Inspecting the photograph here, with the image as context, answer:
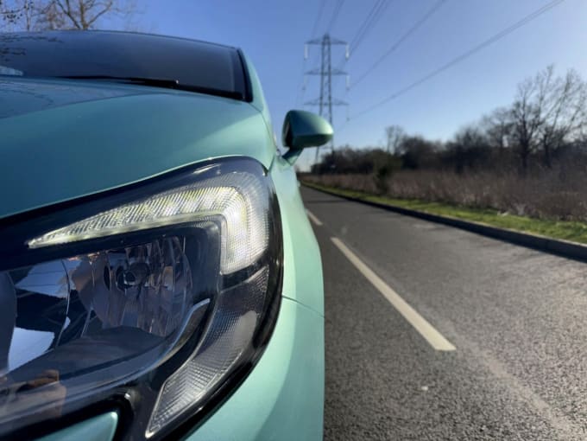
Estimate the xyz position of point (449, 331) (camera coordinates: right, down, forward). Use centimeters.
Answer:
(118, 84, 337)

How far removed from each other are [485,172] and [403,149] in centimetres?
5642

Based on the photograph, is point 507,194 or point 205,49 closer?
point 205,49

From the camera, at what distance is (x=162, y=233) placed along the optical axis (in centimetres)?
79

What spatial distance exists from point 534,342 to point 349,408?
64.4 inches

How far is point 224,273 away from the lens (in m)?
0.82

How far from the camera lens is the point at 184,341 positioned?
76 centimetres

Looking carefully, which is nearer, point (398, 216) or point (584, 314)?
point (584, 314)

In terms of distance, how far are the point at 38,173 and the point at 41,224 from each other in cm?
12

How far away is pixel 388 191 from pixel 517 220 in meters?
15.5

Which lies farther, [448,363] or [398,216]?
[398,216]

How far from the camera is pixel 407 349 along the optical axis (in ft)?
9.95

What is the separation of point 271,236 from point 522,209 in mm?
13590

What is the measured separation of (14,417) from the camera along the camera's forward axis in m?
0.64

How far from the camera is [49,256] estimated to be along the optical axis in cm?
71

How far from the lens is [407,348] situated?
10.0ft

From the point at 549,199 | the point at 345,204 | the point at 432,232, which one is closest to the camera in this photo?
the point at 432,232

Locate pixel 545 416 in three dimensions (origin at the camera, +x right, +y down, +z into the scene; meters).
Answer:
(1.22, 0.95, 2.15)

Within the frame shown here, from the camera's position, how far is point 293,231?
4.09 feet

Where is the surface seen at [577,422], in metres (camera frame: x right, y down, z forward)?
(1.33, 0.94, 2.08)

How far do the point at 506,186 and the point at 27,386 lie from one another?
15288 millimetres

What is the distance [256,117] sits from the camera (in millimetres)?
1359

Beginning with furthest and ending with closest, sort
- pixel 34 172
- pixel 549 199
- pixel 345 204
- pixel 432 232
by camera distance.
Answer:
pixel 345 204
pixel 549 199
pixel 432 232
pixel 34 172
